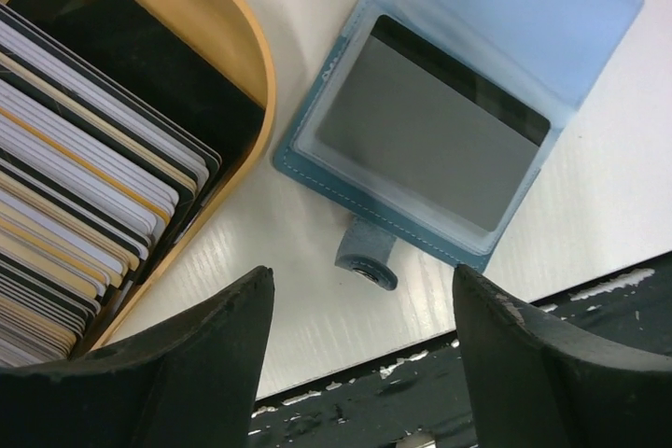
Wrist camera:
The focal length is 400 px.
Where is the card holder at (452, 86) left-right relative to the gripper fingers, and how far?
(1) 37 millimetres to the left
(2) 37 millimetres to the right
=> (2)
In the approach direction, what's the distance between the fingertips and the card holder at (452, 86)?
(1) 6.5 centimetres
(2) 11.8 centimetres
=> (1)
